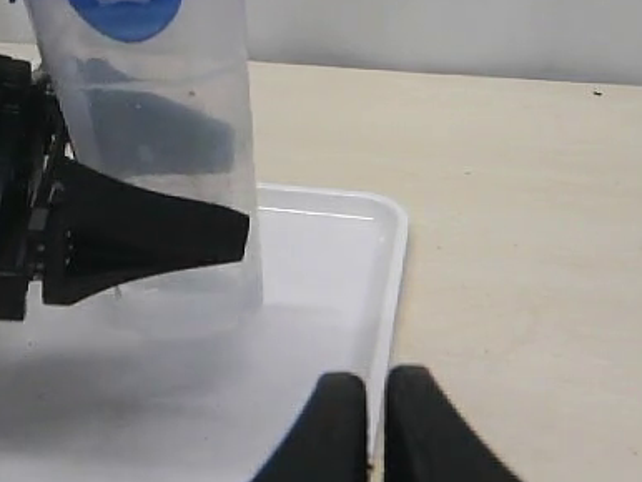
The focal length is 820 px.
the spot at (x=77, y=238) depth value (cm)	28.6
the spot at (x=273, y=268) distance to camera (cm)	46.1
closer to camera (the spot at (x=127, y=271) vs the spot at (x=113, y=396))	spot at (x=127, y=271)
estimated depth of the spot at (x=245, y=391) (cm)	38.3
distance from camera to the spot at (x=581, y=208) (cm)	51.3
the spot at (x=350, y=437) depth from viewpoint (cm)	9.3
